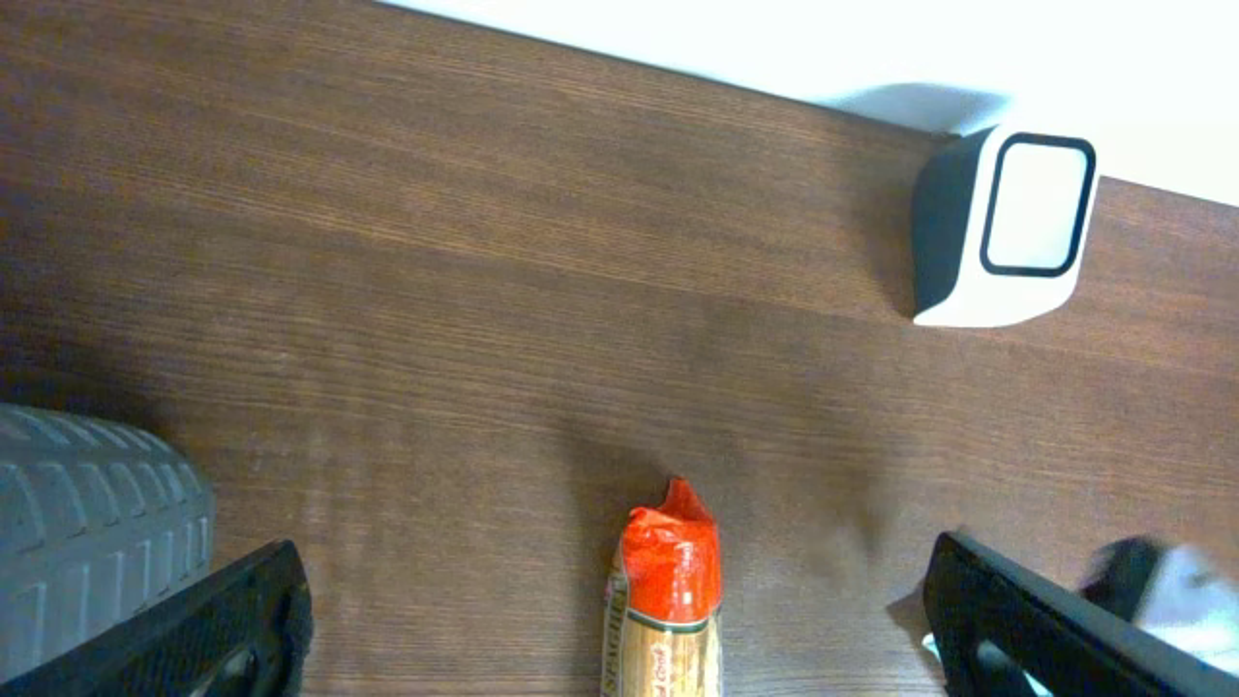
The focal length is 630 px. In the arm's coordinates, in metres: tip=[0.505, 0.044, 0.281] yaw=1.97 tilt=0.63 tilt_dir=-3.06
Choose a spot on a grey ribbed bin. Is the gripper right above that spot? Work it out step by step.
Grey ribbed bin: pixel (105, 496)
Spot straight below the gripper: (511, 470)
Gap right in the picture ≈ -0.156 m
Gap up in the picture ≈ -0.004 m
Picture right, in the arm's axes = (cos(yaw), sin(yaw)) = (cos(1.97), sin(1.97)) = (-0.389, 0.921)
Picture up, in the arm's axes = (-sin(yaw), cos(yaw)) = (-0.921, -0.389)
Move = gap right · picture right + gap up · picture up = -0.156 · (-0.389, 0.921) + (-0.004) · (-0.921, -0.389) = (0.064, -0.142) m
Target = tip + move = (0.505, 0.044) + (0.064, -0.142) = (0.569, -0.098) m
Length of the move = √(0.064² + (-0.142)²) = 0.156 m
Lined up (within 0.02 m)? 0.156 ≥ 0.02, so no
